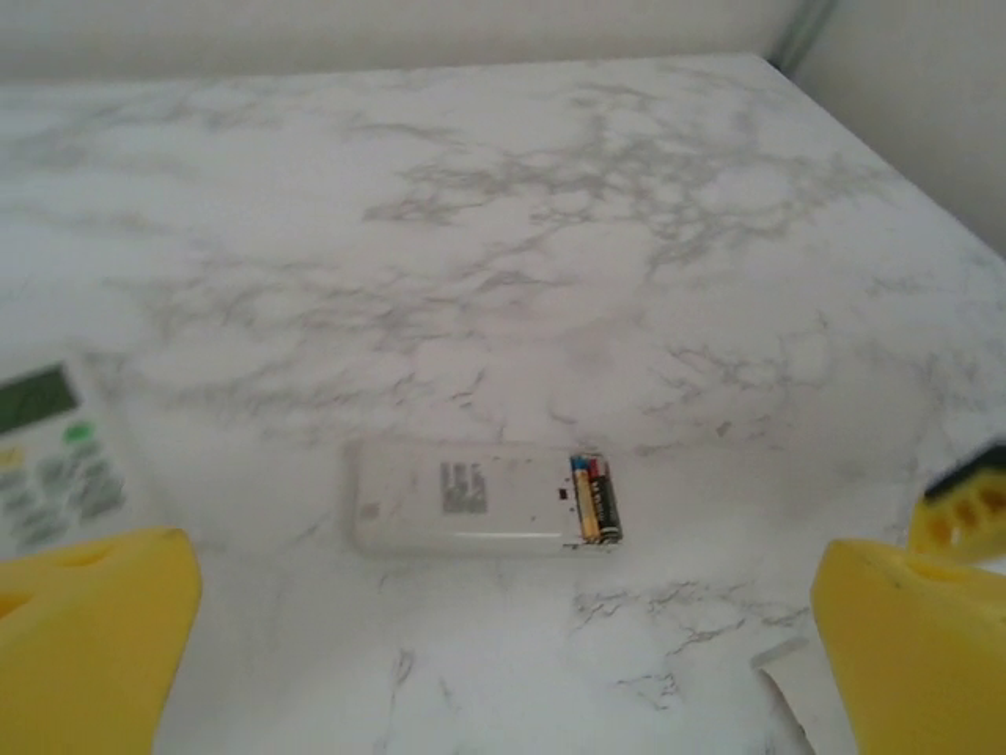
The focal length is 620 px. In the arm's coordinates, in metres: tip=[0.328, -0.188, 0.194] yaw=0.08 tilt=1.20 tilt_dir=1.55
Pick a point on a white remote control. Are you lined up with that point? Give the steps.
White remote control: pixel (458, 500)
Where the gripper would land, going straight down: (392, 737)
Error right in the picture ≈ 0.016 m
Error up in the picture ≈ 0.093 m
Picture right, in the arm's axes = (cos(yaw), sin(yaw)) = (cos(0.08), sin(0.08)) = (0.997, 0.080)
Picture up, in the arm's axes = (-sin(yaw), cos(yaw)) = (-0.080, 0.997)
Move = error right × picture right + error up × picture up = 0.016 × (0.997, 0.080) + 0.093 × (-0.080, 0.997) = (0.009, 0.094) m
Goal = tip + move = (0.328, -0.188) + (0.009, 0.094) = (0.337, -0.094) m
Distance to move = √(0.009² + 0.094²) = 0.094 m
Lined up (within 0.02 m)? 0.094 ≥ 0.02, so no
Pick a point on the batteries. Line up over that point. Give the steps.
Batteries: pixel (596, 500)
Where the gripper would land, going straight down: (392, 737)
Error right in the picture ≈ 0.086 m
Error up in the picture ≈ 0.104 m
Picture right, in the arm's axes = (cos(yaw), sin(yaw)) = (cos(0.08), sin(0.08)) = (0.997, 0.080)
Picture up, in the arm's axes = (-sin(yaw), cos(yaw)) = (-0.080, 0.997)
Move = error right × picture right + error up × picture up = 0.086 × (0.997, 0.080) + 0.104 × (-0.080, 0.997) = (0.077, 0.111) m
Goal = tip + move = (0.328, -0.188) + (0.077, 0.111) = (0.405, -0.077) m
Distance to move = √(0.077² + 0.111²) = 0.135 m
Lined up before the move (within 0.02 m)? 0.135 ≥ 0.02, so no
